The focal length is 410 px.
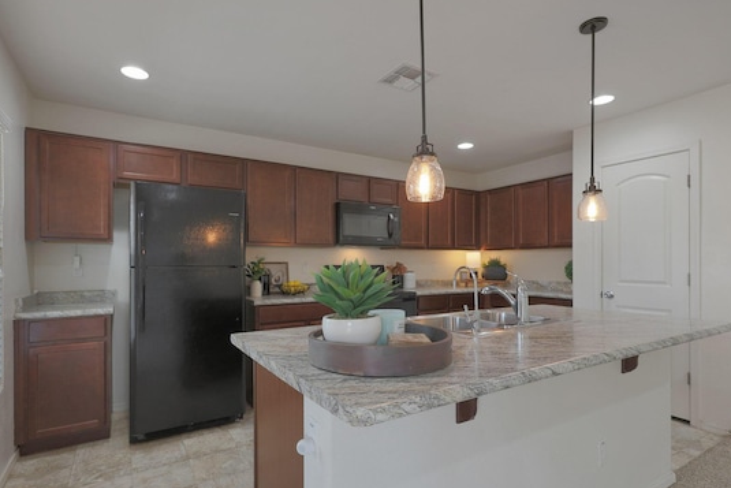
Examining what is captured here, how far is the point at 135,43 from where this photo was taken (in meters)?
2.25

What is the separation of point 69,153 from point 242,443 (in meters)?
2.36

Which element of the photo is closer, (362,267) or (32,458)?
(362,267)

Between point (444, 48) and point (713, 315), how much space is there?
2.59 metres

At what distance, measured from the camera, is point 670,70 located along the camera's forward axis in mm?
2638

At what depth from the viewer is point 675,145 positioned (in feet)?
10.2

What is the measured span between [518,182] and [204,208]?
3.60m

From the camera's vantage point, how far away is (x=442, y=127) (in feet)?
12.0

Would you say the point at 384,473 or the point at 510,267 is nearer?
the point at 384,473

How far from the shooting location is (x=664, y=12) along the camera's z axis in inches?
80.4

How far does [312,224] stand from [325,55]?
177 centimetres

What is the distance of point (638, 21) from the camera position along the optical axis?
2.10 metres

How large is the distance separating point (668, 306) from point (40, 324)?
436 cm

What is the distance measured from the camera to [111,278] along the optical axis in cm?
327

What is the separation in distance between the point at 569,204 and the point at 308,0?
10.7 ft

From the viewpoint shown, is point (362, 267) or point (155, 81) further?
point (155, 81)

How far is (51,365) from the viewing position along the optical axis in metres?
2.53

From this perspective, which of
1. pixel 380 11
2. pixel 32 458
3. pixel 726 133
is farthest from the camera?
pixel 726 133

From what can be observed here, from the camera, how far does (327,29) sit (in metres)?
2.16

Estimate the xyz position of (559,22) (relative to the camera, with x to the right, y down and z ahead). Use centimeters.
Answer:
(96, -109, 211)

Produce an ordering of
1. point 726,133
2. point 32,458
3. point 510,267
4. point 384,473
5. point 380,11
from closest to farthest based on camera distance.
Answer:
point 384,473 → point 380,11 → point 32,458 → point 726,133 → point 510,267

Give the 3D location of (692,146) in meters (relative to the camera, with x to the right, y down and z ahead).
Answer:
(2.33, -0.69, 3.03)

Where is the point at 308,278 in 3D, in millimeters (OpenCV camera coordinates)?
(-601, 360, 4236)
